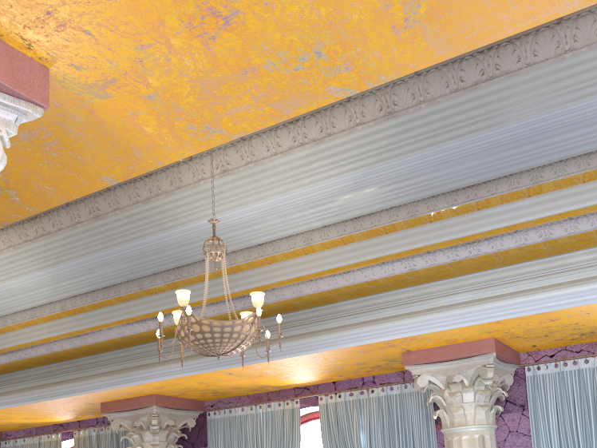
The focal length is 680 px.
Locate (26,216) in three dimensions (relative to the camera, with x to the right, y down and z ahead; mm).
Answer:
(-1413, -23, 3775)

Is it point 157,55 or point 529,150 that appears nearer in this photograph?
point 157,55

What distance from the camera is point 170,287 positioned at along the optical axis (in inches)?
303

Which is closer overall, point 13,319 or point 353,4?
point 353,4

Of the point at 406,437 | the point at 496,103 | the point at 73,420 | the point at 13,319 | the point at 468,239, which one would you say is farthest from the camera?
the point at 73,420

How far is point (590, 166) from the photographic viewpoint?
554 centimetres

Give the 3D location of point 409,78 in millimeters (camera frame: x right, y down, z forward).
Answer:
(882, -1099, 5788)

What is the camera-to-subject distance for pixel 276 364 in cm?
775

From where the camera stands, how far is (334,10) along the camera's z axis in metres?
2.44

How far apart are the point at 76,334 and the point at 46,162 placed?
5846 mm

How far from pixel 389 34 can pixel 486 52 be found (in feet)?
10.5

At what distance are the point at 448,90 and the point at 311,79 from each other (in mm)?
3162

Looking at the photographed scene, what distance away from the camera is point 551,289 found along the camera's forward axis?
6068 mm

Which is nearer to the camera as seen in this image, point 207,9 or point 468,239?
point 207,9

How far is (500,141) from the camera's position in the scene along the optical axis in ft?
18.9

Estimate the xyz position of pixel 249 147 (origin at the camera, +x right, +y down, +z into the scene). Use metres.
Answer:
(-0.43, -0.65, 6.56)

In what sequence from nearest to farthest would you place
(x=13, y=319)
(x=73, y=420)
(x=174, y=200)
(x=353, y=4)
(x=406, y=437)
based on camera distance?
(x=353, y=4), (x=174, y=200), (x=406, y=437), (x=13, y=319), (x=73, y=420)

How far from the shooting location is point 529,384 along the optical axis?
7545 mm

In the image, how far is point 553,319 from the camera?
6.39 meters

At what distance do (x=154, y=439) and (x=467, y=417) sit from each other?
4.62 meters

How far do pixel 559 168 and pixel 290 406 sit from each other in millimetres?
5056

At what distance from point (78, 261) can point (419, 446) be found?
4.50 m

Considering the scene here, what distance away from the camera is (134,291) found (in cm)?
787
